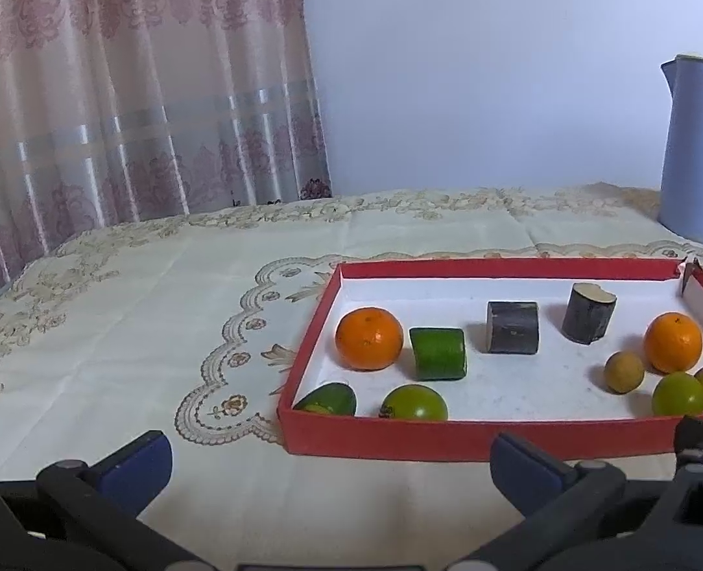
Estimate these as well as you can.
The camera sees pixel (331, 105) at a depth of 1.341 m.
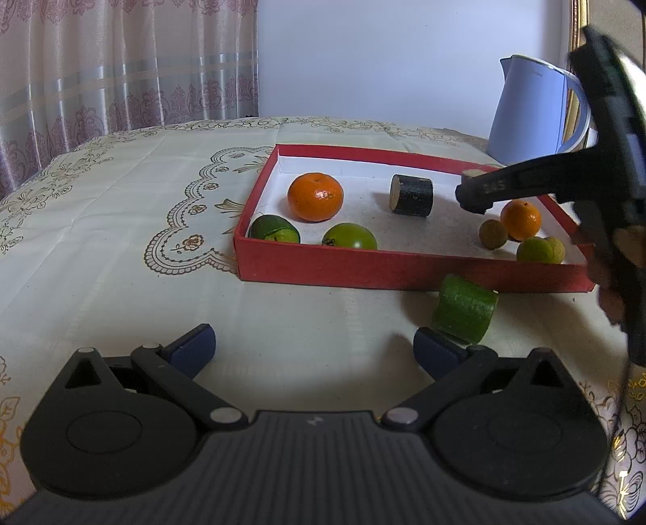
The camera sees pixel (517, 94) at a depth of 0.403 m.
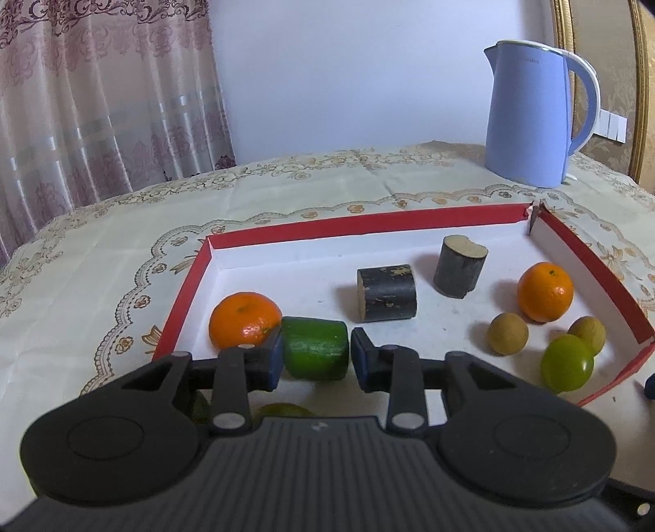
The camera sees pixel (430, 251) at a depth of 0.251 m.
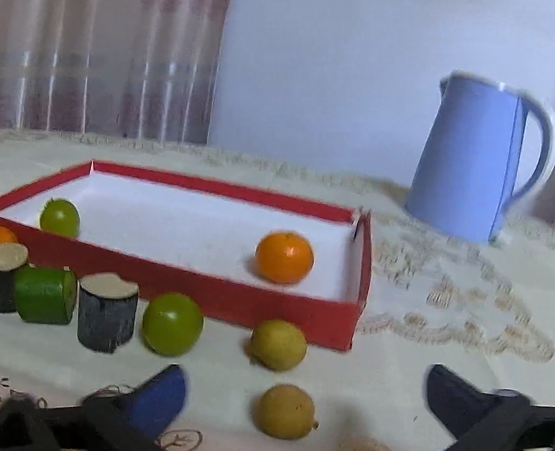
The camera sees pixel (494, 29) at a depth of 0.907 m.
